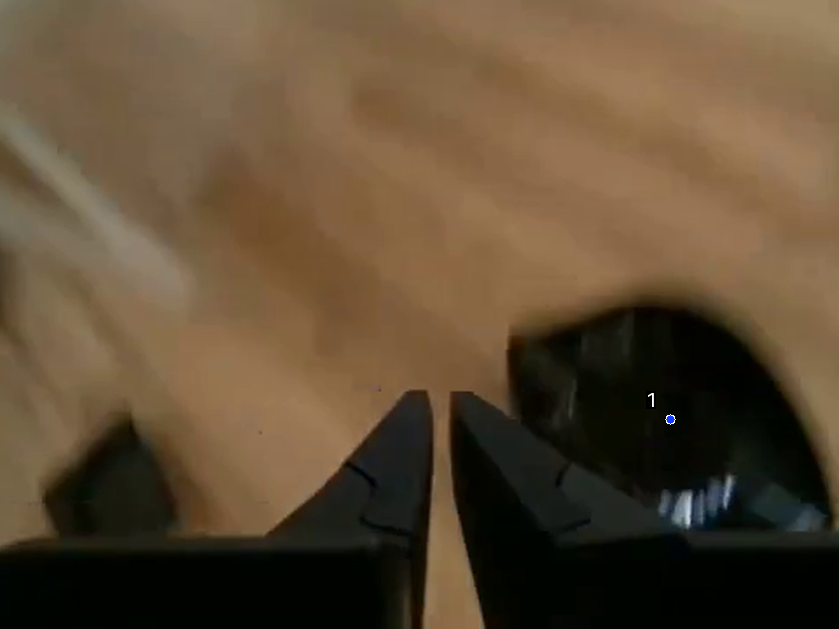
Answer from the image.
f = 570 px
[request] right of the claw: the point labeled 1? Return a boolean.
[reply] True
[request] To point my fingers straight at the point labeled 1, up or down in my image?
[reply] down
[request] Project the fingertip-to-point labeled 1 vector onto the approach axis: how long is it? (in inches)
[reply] 3.1
